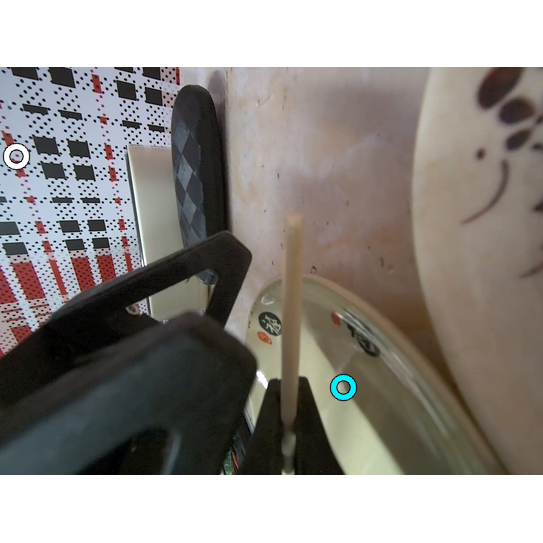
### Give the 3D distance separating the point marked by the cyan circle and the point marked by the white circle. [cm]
Roughly 47.4 cm in a straight line.

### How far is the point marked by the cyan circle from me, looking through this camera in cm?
Approximately 9.6 cm.

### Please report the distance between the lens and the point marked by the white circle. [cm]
32.5 cm or so.

